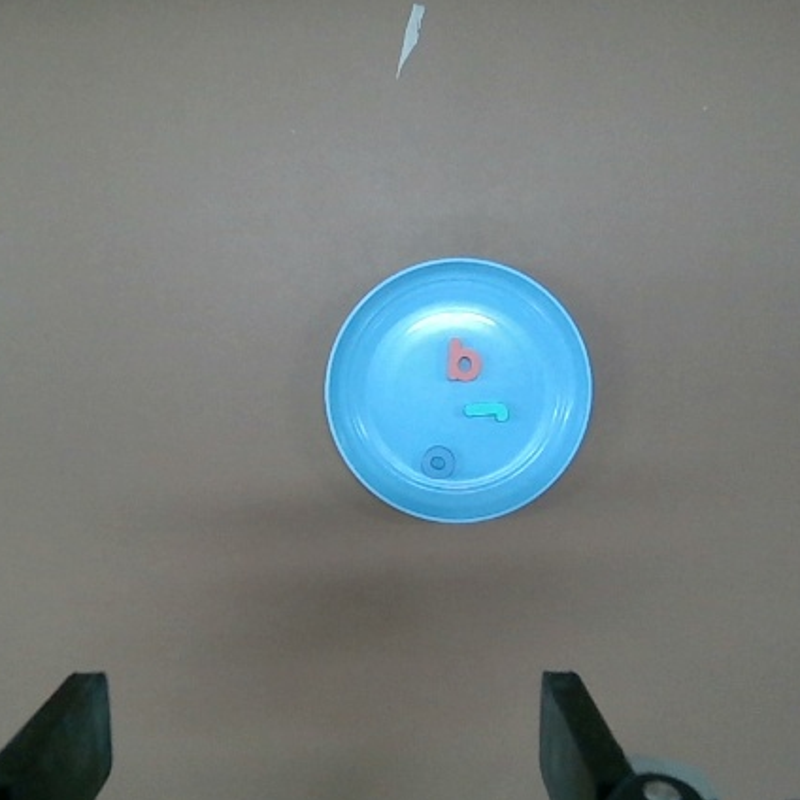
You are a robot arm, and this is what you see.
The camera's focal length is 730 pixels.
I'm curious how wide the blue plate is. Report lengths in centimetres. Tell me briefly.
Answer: Somewhere near 19.7 cm.
